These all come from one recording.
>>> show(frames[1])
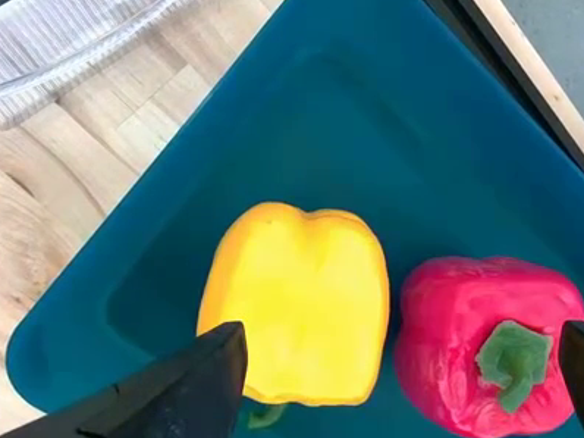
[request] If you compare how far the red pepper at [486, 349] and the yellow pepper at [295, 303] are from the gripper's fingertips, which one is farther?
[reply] red pepper
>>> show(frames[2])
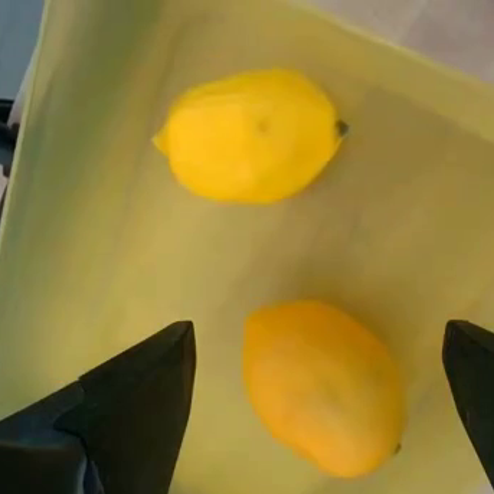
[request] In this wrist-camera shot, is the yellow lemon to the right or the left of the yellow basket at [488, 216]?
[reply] left
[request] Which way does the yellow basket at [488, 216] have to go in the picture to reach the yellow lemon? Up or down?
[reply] down
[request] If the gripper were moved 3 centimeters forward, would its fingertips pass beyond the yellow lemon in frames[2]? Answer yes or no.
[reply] No
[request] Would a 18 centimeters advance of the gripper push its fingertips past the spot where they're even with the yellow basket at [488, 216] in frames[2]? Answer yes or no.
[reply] Yes
